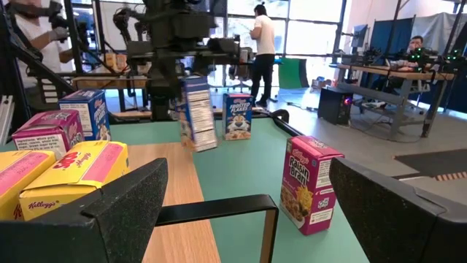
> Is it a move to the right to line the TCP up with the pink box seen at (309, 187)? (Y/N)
Y
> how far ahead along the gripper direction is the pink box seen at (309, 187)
6.8 in
